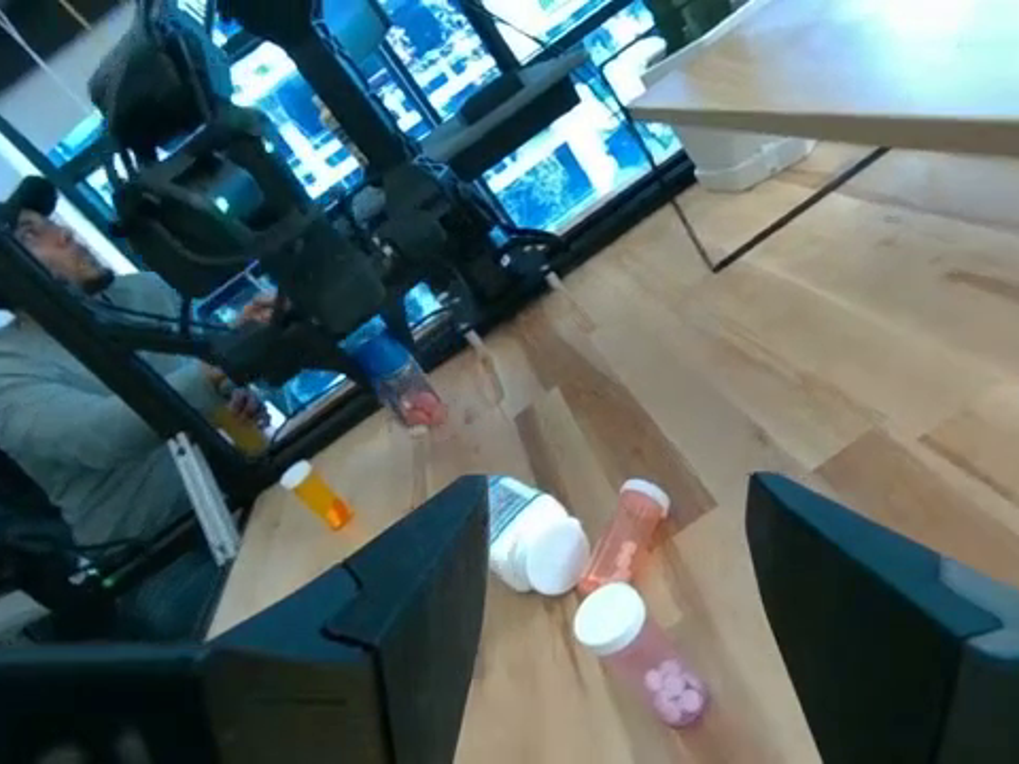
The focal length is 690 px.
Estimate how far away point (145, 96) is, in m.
0.404
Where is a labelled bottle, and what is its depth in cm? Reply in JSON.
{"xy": [538, 540], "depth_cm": 35.4}
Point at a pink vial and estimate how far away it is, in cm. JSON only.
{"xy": [618, 633], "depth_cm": 23.9}
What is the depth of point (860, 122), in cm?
23.6
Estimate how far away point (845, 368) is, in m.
0.377
